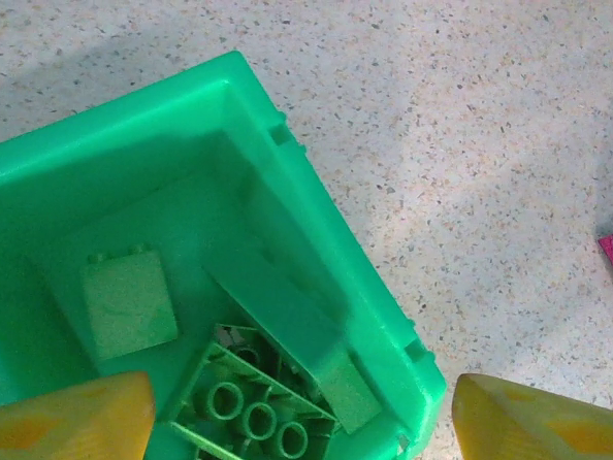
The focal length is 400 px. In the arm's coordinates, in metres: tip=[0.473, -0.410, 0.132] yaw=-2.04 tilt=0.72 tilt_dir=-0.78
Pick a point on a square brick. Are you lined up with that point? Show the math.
Square brick: pixel (126, 304)
Spot straight below the gripper: (258, 368)
Error right in the picture ≈ -0.052 m
Error up in the picture ≈ 0.024 m
Picture right, in the arm's axes = (cos(yaw), sin(yaw)) = (cos(-2.04), sin(-2.04)) = (-0.452, -0.892)
Picture up, in the arm's axes = (-sin(yaw), cos(yaw)) = (0.892, -0.452)
Move = error right × picture right + error up × picture up = -0.052 × (-0.452, -0.892) + 0.024 × (0.892, -0.452) = (0.045, 0.036) m
Goal = tip + move = (0.473, -0.410) + (0.045, 0.036) = (0.518, -0.374) m
Length of the move = √(0.045² + 0.036²) = 0.058 m
Lined up (within 0.02 m)? 0.058 ≥ 0.02, so no
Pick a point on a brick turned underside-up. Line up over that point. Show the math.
Brick turned underside-up: pixel (255, 418)
Spot straight below the gripper: (258, 368)
Error right in the picture ≈ 0.001 m
Error up in the picture ≈ -0.019 m
Picture right, in the arm's axes = (cos(yaw), sin(yaw)) = (cos(-2.04), sin(-2.04)) = (-0.452, -0.892)
Picture up, in the arm's axes = (-sin(yaw), cos(yaw)) = (0.892, -0.452)
Move = error right × picture right + error up × picture up = 0.001 × (-0.452, -0.892) + (-0.019) × (0.892, -0.452) = (-0.017, 0.008) m
Goal = tip + move = (0.473, -0.410) + (-0.017, 0.008) = (0.456, -0.402) m
Length of the move = √((-0.017)² + 0.008²) = 0.019 m
Lined up before moving (within 0.02 m)? 0.019 < 0.02, so yes
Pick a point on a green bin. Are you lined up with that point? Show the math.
Green bin: pixel (322, 201)
Spot straight below the gripper: (258, 368)
Error right in the picture ≈ 0.016 m
Error up in the picture ≈ 0.059 m
Picture right, in the arm's axes = (cos(yaw), sin(yaw)) = (cos(-2.04), sin(-2.04)) = (-0.452, -0.892)
Picture up, in the arm's axes = (-sin(yaw), cos(yaw)) = (0.892, -0.452)
Move = error right × picture right + error up × picture up = 0.016 × (-0.452, -0.892) + 0.059 × (0.892, -0.452) = (0.045, -0.041) m
Goal = tip + move = (0.473, -0.410) + (0.045, -0.041) = (0.518, -0.451) m
Length of the move = √(0.045² + (-0.041)²) = 0.061 m
Lined up (within 0.02 m)? 0.061 ≥ 0.02, so no
